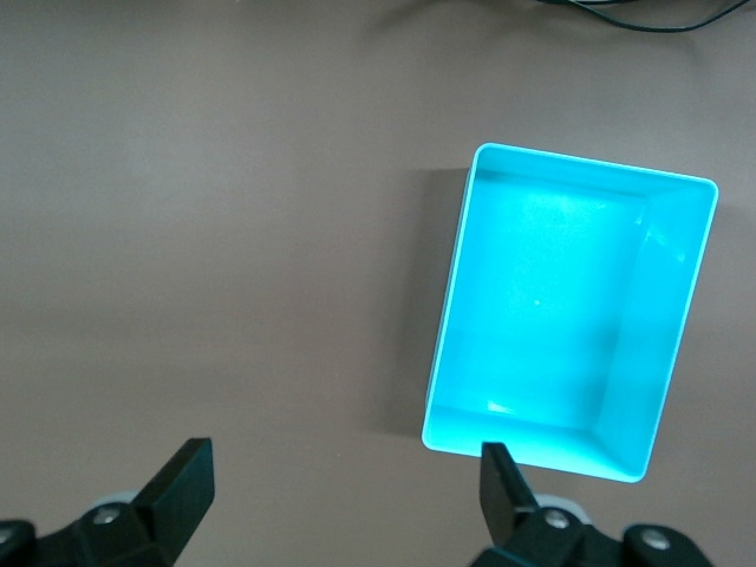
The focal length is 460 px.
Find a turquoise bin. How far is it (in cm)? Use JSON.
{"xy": [579, 251], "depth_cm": 55.2}
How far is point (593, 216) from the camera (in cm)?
54.6
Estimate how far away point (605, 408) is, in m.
0.566
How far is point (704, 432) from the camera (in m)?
0.575
